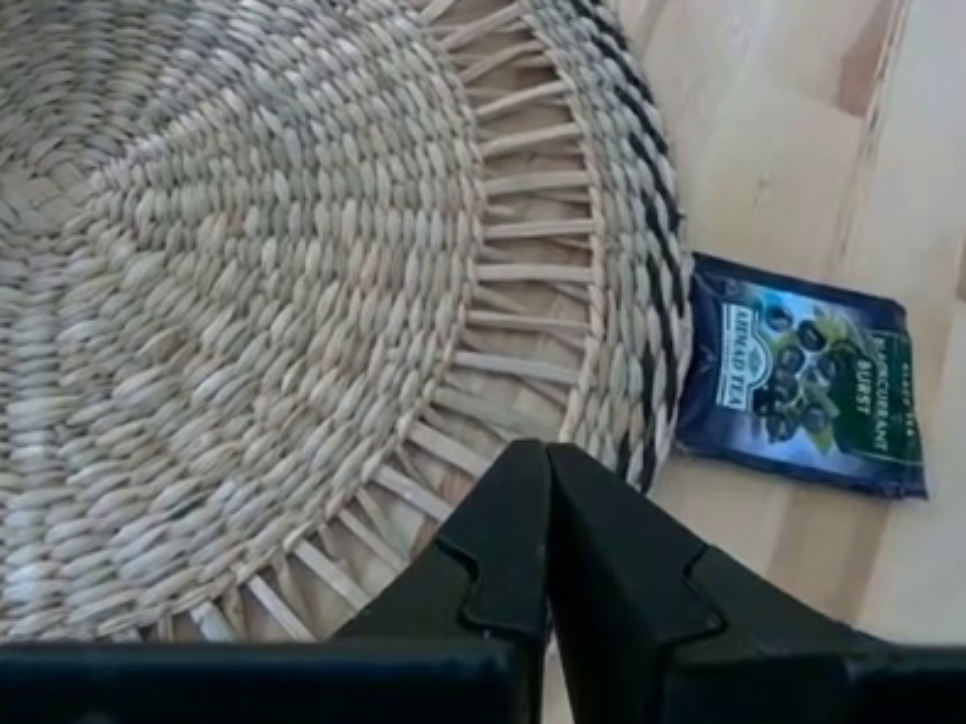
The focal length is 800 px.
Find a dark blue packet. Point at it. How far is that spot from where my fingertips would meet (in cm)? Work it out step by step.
Where the fingertips would meet: at (555, 485), depth ≈ 11.0 cm
Dark blue packet: at (808, 377), depth ≈ 24.0 cm
Ahead = object depth - fingertip depth = 24.0 - 11.0 = 13.0 cm
Right of the fingertips ≈ 8.9 cm
Down from the fingertips ≈ -1.0 cm
Straight-line distance = sqrt(ahead^2 + right^2 + down^2) = sqrt(13.0^2 + 8.9^2 + (-1.0)^2) = 15.8 cm
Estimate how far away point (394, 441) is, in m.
0.219
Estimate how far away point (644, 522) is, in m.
0.081
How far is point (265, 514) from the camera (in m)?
0.209
